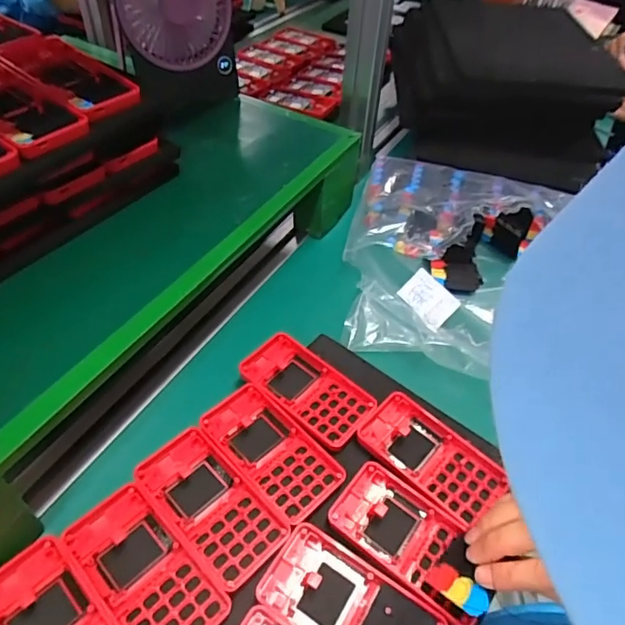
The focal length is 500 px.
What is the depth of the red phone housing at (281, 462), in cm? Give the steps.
Edges: (226, 397), (323, 502)
Actual span ≈ 11.8 cm
Span in pixels = √((323 − 226)² + (502 − 397)²) = 143 px
Distance from the camera = focal length × actual span / span in pixels = 500 × 11.8 / 143 = 41.3 cm
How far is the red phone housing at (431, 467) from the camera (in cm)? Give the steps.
Edges: (373, 413), (493, 503)
Actual span ≈ 12.6 cm
Span in pixels = √((493 − 373)² + (503 − 413)²) = 150 px
Distance from the camera = focal length × actual span / span in pixels = 500 × 12.6 / 150 = 42.0 cm
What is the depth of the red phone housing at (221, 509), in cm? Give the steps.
Edges: (164, 445), (263, 563)
Actual span ≈ 11.7 cm
Span in pixels = √((263 − 164)² + (563 − 445)²) = 154 px
Distance from the camera = focal length × actual span / span in pixels = 500 × 11.7 / 154 = 38.0 cm
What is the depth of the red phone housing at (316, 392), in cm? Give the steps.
Edges: (256, 349), (356, 431)
Actual span ≈ 11.8 cm
Span in pixels = √((356 − 256)² + (431 − 349)²) = 129 px
Distance from the camera = focal length × actual span / span in pixels = 500 × 11.8 / 129 = 45.7 cm
